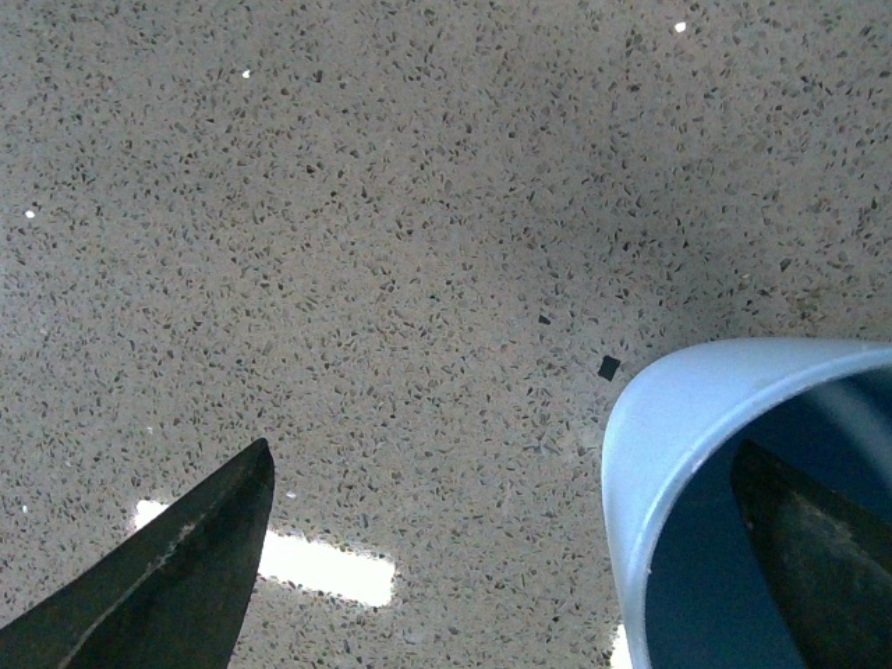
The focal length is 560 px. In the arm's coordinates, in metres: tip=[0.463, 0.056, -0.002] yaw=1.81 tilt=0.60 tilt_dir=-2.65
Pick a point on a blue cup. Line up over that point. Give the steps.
Blue cup: pixel (655, 462)
Where the gripper would land: (509, 422)
Error right in the picture ≈ 0.026 m
Error up in the picture ≈ 0.002 m
Picture right, in the arm's axes = (cos(yaw), sin(yaw)) = (cos(1.81), sin(1.81)) = (-0.237, 0.972)
Picture up, in the arm's axes = (-sin(yaw), cos(yaw)) = (-0.972, -0.237)
Move = error right × picture right + error up × picture up = 0.026 × (-0.237, 0.972) + 0.002 × (-0.972, -0.237) = (-0.008, 0.025) m
Goal = tip + move = (0.463, 0.056) + (-0.008, 0.025) = (0.455, 0.081) m
Distance to move = √((-0.008)² + 0.025²) = 0.026 m
Lined up before moving (within 0.02 m)? 0.026 ≥ 0.02, so no
